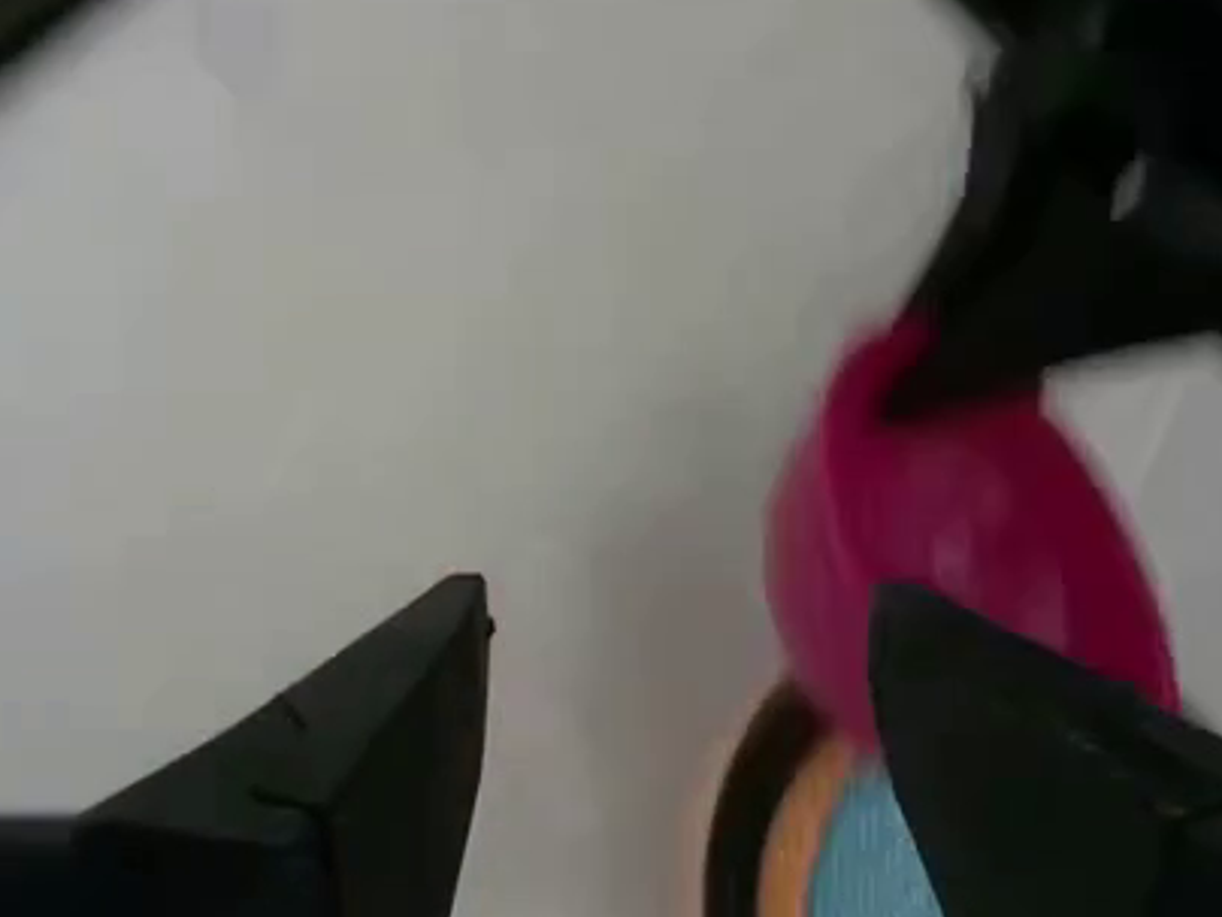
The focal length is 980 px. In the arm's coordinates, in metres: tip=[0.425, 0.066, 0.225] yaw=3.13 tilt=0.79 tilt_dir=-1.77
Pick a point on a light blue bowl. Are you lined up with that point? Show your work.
Light blue bowl: at (881, 891)
Going straight down, the gripper lands at: (515, 809)
Gap right in the image ≈ 0.117 m
Gap up in the image ≈ -0.025 m
Image right, in the arm's axes = (cos(yaw), sin(yaw)) = (cos(3.13), sin(3.13)) = (-1.000, 0.012)
Image up, in the arm's axes = (-sin(yaw), cos(yaw)) = (-0.012, -1.000)
Move = gap right × image right + gap up × image up = 0.117 × (-1.000, 0.012) + (-0.025) × (-0.012, -1.000) = (-0.117, 0.026) m
Goal = tip + move = (0.425, 0.066) + (-0.117, 0.026) = (0.308, 0.092) m
Length of the move = √((-0.117)² + 0.026²) = 0.120 m
Lined up (within 0.02 m)? 0.120 ≥ 0.02, so no
